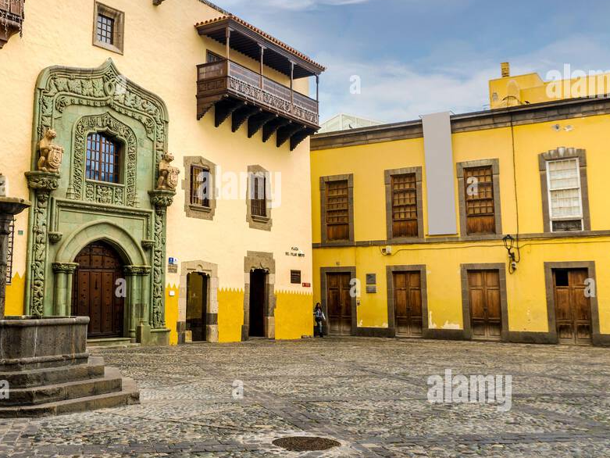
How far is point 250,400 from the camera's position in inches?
346

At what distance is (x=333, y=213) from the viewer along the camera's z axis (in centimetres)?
2654

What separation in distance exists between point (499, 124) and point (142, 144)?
521 inches

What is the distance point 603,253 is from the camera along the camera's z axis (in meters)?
22.2

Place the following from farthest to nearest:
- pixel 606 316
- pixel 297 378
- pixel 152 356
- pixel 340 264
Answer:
1. pixel 340 264
2. pixel 606 316
3. pixel 152 356
4. pixel 297 378

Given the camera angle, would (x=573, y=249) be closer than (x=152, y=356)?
No

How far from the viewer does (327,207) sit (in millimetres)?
26695

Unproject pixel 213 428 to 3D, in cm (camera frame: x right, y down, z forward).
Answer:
(-100, 216, 673)

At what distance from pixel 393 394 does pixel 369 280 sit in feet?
51.4

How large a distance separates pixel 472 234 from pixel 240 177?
8877 millimetres

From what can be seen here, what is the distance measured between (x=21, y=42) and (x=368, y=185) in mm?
14608

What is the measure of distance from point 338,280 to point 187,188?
28.6 ft

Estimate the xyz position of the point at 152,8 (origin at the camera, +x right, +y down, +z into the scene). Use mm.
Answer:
(-4808, -6964, 19271)

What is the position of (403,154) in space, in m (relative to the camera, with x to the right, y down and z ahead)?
(3.84, -2.96, 25.29)

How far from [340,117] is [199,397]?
28914 millimetres

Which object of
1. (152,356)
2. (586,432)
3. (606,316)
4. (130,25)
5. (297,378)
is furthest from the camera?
(606,316)

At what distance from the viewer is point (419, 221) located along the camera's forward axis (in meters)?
24.8

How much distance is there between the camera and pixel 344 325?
25.6 meters

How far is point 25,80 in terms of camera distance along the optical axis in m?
15.5

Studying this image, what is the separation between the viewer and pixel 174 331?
1900 centimetres

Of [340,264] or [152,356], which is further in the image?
[340,264]

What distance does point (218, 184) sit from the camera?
2127cm

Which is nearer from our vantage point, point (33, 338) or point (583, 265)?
point (33, 338)
